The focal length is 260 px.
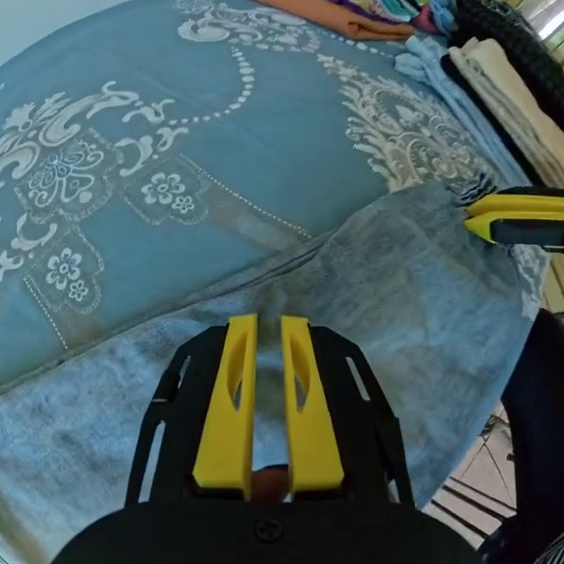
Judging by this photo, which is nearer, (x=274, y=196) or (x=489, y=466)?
(x=274, y=196)

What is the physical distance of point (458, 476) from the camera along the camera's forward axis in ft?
3.16

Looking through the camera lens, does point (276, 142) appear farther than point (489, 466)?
No

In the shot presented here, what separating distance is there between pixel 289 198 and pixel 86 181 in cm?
25.2

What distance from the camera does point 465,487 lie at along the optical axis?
0.94 metres

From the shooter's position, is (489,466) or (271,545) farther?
(489,466)

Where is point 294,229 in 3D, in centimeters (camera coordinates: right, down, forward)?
(1.4, -5.9, 29.4)

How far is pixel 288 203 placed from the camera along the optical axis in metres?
0.30

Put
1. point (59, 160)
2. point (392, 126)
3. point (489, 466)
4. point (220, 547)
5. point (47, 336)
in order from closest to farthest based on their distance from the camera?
point (220, 547) → point (47, 336) → point (59, 160) → point (392, 126) → point (489, 466)

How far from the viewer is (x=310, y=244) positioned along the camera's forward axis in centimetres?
28.7

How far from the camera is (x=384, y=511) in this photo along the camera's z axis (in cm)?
4.2

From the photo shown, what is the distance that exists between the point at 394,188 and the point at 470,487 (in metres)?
1.64

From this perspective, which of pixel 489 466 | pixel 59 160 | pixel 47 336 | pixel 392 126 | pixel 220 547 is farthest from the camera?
pixel 489 466

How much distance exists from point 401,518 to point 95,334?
0.925ft

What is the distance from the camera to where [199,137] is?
31.0 cm

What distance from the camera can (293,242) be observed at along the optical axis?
0.947ft

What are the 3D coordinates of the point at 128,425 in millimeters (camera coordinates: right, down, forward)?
(-142, 126, 191)

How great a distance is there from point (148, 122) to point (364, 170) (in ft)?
0.98

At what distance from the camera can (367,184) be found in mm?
336

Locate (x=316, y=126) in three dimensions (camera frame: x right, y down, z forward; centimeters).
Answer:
(5.0, -22.5, 35.1)

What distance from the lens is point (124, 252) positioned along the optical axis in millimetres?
251

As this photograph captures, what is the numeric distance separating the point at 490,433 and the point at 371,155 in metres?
1.52

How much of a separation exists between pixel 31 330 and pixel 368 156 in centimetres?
47.8
